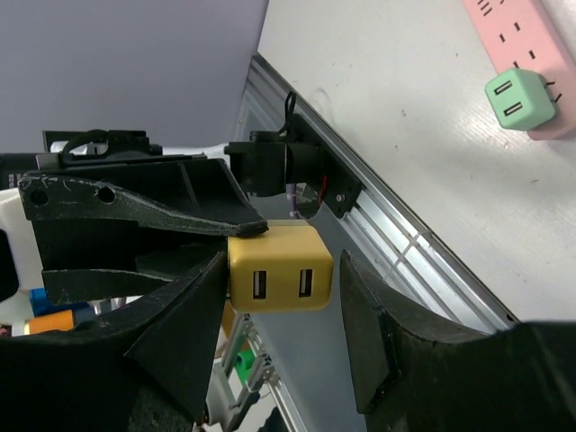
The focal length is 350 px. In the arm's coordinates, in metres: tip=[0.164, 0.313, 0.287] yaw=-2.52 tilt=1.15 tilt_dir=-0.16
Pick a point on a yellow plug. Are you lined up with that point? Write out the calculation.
Yellow plug: at (281, 267)
Spot straight below the gripper: (569, 205)
Gap right in the picture: about 0.012 m (as if seen from straight overhead; perspective puts the point's pixel left of the landing spot)
Gap up in the picture: about 0.001 m
Picture right, in the arm's axes = (cos(yaw), sin(yaw)) = (cos(-2.52), sin(-2.52)) = (-0.813, -0.582)
Picture up, in the arm's axes = (-sin(yaw), cos(yaw)) = (0.582, -0.813)
Move = gap right * picture right + gap up * picture up = 0.012 * (-0.813, -0.582) + 0.001 * (0.582, -0.813) = (-0.009, -0.008) m
Goal = tip + move = (0.164, 0.313) + (-0.009, -0.008) = (0.155, 0.305) m
Length of the move = sqrt((-0.009)^2 + (-0.008)^2) = 0.012 m
Lined up (within 0.02 m)? 0.012 < 0.02, so yes
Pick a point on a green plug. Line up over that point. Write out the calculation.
Green plug: at (518, 96)
Spot straight below the gripper: (569, 205)
Gap right in the picture: about -0.013 m
Gap up in the picture: about 0.083 m
Picture right, in the arm's axes = (cos(yaw), sin(yaw)) = (cos(-2.52), sin(-2.52)) = (-0.813, -0.582)
Picture up, in the arm's axes = (-sin(yaw), cos(yaw)) = (0.582, -0.813)
Move = gap right * picture right + gap up * picture up = -0.013 * (-0.813, -0.582) + 0.083 * (0.582, -0.813) = (0.059, -0.060) m
Goal = tip + move = (0.164, 0.313) + (0.059, -0.060) = (0.223, 0.253) m
Length of the move = sqrt(0.059^2 + (-0.060)^2) = 0.084 m
Lined up before the move (within 0.02 m)? 0.084 >= 0.02, so no
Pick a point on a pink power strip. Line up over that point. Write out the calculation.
Pink power strip: at (518, 35)
Spot straight below the gripper: (569, 205)
Gap right in the picture: about -0.040 m
Gap up in the picture: about 0.138 m
Picture right, in the arm's axes = (cos(yaw), sin(yaw)) = (cos(-2.52), sin(-2.52)) = (-0.813, -0.582)
Picture up, in the arm's axes = (-sin(yaw), cos(yaw)) = (0.582, -0.813)
Move = gap right * picture right + gap up * picture up = -0.040 * (-0.813, -0.582) + 0.138 * (0.582, -0.813) = (0.113, -0.089) m
Goal = tip + move = (0.164, 0.313) + (0.113, -0.089) = (0.277, 0.224) m
Length of the move = sqrt(0.113^2 + (-0.089)^2) = 0.144 m
Lined up before the move (within 0.02 m)? 0.144 >= 0.02, so no
